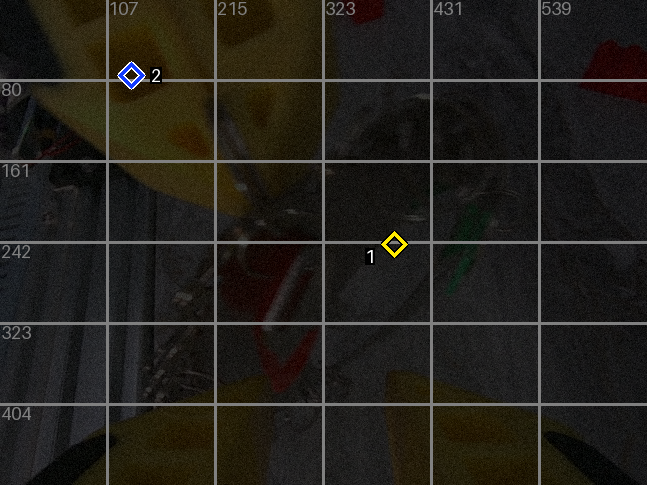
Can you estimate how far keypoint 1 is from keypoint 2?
My estimate is 8.3 inches.
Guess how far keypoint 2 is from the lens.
Roughly 2.5 inches.
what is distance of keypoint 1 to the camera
10.2 inches, roughly.
